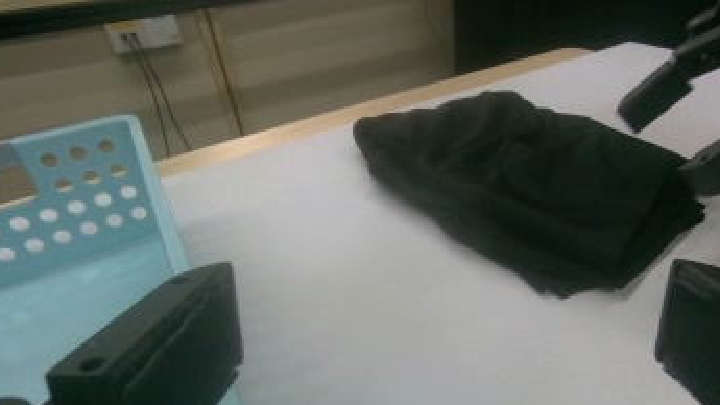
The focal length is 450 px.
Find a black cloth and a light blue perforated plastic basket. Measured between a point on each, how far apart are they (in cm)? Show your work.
Black cloth: pixel (558, 193), depth: about 28.1 cm
Light blue perforated plastic basket: pixel (69, 251), depth: about 28.6 cm
Difference across the image: about 31.1 cm
Depth difference = 28.6 - 28.1 = 0.5 cm
Straight-line distance = sqrt(difference across the image^2 + depth difference^2) = sqrt(31.1^2 + 0.5^2) = 31.1 cm
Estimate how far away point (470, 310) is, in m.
0.240
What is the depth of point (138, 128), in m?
0.258
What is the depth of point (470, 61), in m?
1.553
